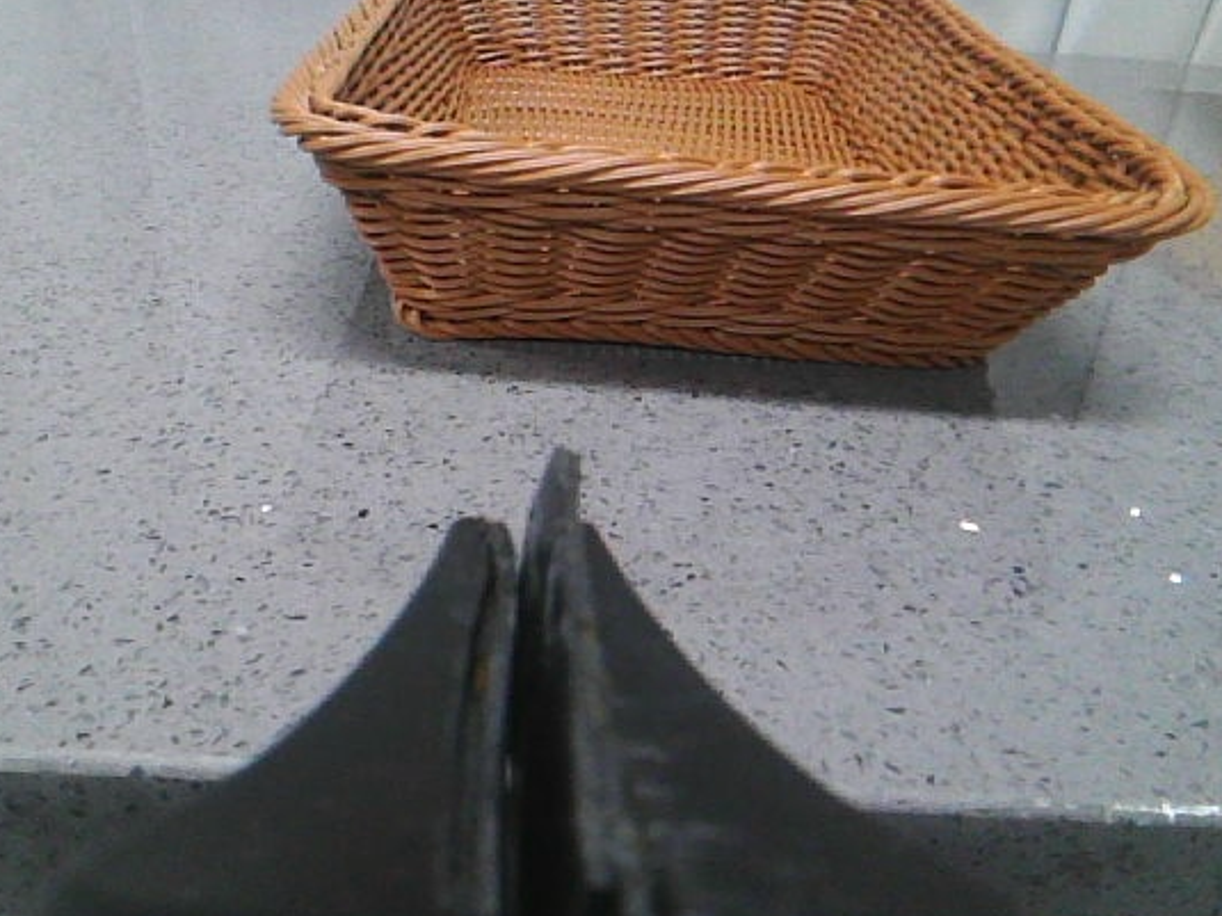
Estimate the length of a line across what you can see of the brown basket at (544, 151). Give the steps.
Real size ≈ 23.2 cm
Edge pixels: (282, 126), (1201, 180)
Apparent size = √((1201 - 282)² + (180 - 126)²) = 921 px
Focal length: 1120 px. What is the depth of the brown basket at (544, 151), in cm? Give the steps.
Distance from the camera = focal length · real size / apparent size = 1120 · 23.2 / 921 = 28.2 cm
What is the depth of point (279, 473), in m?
0.255
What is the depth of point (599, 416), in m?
0.288
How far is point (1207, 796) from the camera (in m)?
0.194
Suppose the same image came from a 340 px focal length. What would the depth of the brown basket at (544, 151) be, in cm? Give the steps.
Distance from the camera = focal length · real size / apparent size = 340 · 23.2 / 921 = 8.6 cm
